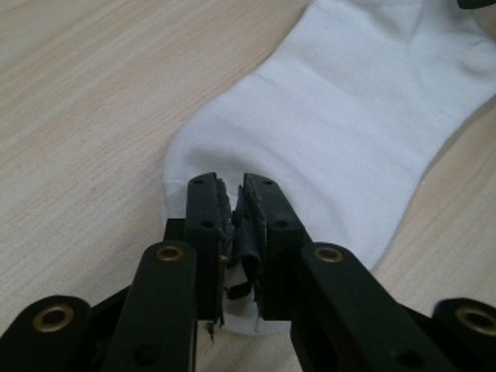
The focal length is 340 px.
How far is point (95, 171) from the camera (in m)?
0.131
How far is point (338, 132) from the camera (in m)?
0.129
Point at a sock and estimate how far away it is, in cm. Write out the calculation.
Pixel: (337, 121)
Edges: (256, 70), (416, 183)
Apparent size = √((416 − 256)² + (183 − 70)²) = 196 px
True size ≈ 8.0 cm
Depth = focal length × true size ÷ apparent size = 340 × 8.0 ÷ 196 = 13.9 cm
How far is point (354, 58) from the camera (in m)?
0.157
